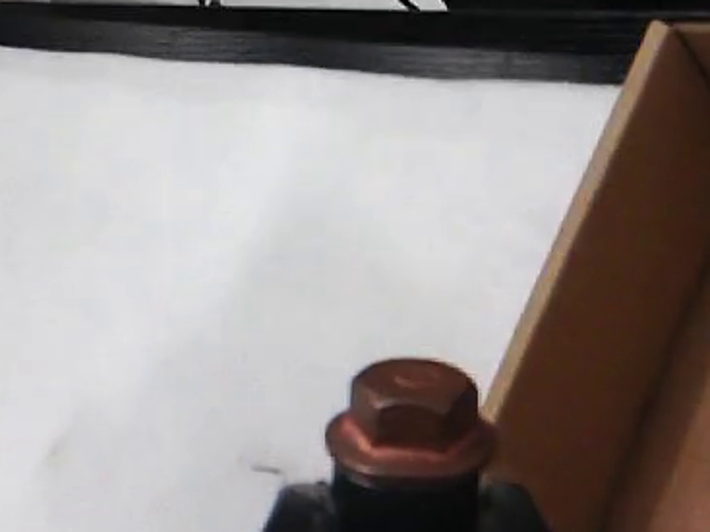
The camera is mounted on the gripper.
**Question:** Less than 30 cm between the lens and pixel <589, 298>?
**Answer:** Yes.

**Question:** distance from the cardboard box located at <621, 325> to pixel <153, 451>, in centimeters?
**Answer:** approx 13.8 cm

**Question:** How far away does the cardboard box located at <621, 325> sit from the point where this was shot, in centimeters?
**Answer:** Roughly 18.7 cm.

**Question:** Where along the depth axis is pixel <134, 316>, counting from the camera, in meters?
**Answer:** Maybe 0.294 m.

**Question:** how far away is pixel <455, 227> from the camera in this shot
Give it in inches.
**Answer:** That's 9.4 in.

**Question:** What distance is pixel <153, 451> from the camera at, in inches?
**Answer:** It's about 10.3 in away.

